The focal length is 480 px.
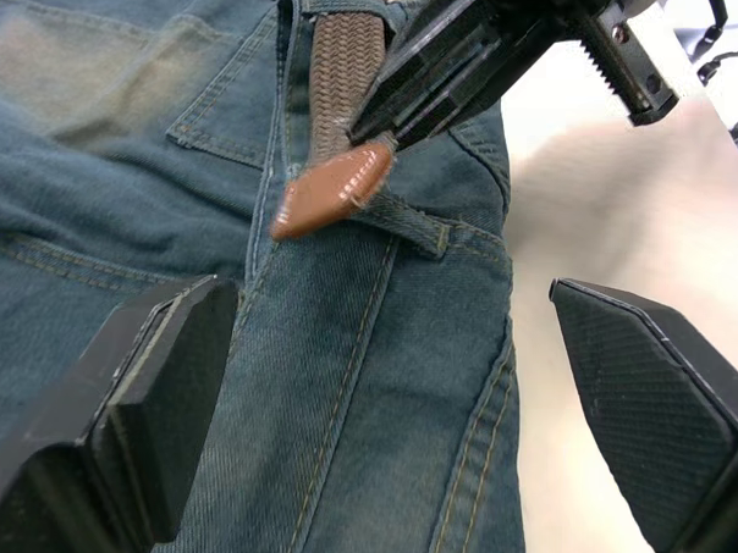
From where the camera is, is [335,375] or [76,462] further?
[335,375]

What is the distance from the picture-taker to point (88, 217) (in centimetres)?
18.9

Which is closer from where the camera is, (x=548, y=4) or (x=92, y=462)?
(x=92, y=462)

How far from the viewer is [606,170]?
241 mm

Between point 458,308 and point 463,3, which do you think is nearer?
point 463,3

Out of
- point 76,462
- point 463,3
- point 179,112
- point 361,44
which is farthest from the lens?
point 179,112

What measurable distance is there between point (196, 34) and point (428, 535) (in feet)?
0.86

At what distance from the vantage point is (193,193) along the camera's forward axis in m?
0.21

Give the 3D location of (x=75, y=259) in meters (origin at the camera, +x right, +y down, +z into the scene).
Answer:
(-0.113, -0.007, 0.181)

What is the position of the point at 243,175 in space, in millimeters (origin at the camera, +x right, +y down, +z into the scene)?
(-56, -46, 214)

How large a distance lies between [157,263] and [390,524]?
0.13 meters

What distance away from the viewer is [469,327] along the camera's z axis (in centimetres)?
17.4

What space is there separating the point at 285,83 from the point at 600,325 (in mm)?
153

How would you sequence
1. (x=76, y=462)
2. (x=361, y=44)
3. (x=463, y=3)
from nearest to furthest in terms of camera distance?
1. (x=76, y=462)
2. (x=463, y=3)
3. (x=361, y=44)

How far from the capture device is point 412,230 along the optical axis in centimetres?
18.1

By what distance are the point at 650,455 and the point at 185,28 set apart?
0.930ft

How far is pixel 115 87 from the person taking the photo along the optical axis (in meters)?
0.23

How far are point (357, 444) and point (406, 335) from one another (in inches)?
1.61

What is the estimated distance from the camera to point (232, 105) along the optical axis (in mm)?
232

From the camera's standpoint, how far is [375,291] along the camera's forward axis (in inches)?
6.83

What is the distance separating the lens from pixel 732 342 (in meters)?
0.19

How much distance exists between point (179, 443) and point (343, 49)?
5.89 inches

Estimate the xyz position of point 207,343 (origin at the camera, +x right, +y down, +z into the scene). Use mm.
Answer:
(-28, 12, 82)
